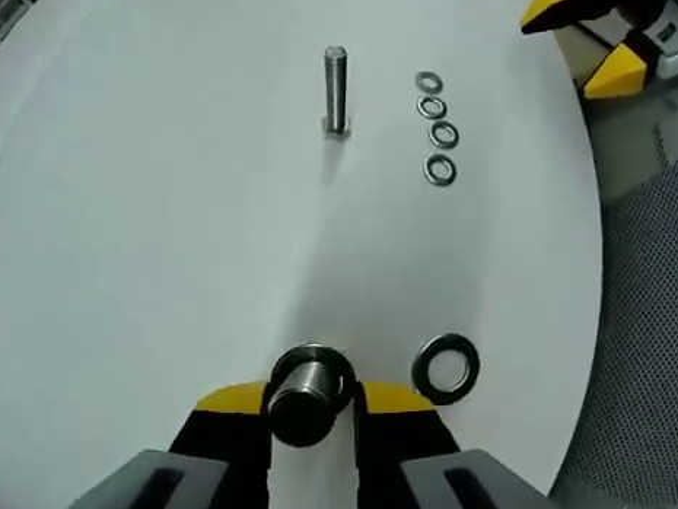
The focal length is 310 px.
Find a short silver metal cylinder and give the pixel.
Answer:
(308, 395)

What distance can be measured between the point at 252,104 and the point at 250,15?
110 mm

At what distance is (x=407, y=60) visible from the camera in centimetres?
18.1

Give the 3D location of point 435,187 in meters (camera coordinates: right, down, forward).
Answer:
(0.053, -0.036, 0.161)

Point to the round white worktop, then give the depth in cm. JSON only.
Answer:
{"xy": [114, 257], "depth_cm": 15.1}

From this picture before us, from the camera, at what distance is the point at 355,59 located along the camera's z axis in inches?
7.09

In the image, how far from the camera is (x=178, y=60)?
18.3cm

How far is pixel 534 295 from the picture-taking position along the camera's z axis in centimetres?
14.9

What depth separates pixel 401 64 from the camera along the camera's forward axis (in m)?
0.18

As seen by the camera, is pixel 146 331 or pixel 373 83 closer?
pixel 146 331

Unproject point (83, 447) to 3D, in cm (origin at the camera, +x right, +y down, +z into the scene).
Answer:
(-16.8, 13.5, 12.3)

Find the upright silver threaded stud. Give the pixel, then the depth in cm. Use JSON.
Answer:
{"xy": [336, 89], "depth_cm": 12.9}

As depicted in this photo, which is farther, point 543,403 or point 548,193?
point 548,193

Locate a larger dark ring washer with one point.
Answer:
(448, 369)

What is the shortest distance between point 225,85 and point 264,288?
13.9cm

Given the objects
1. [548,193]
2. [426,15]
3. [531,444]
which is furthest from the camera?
[426,15]

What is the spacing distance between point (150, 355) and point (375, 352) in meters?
0.12

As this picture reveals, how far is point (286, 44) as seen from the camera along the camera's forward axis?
18.4 cm

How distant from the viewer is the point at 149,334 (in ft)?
0.47

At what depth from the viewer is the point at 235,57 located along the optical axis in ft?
0.60

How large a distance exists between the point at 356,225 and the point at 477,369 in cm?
9.9
